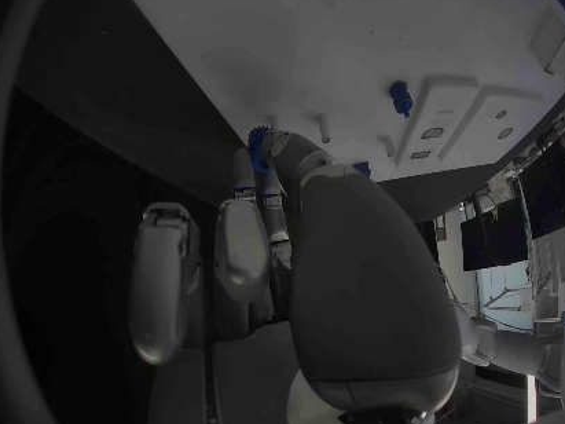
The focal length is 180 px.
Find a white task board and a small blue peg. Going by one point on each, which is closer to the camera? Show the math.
White task board: at (338, 35), depth ~ 8.5 cm
Small blue peg: at (399, 97), depth ~ 11.4 cm
Comparison: 8.5 < 11.4
Answer: white task board
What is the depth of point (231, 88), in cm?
10.9
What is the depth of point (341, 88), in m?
0.120
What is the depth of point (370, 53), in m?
0.095
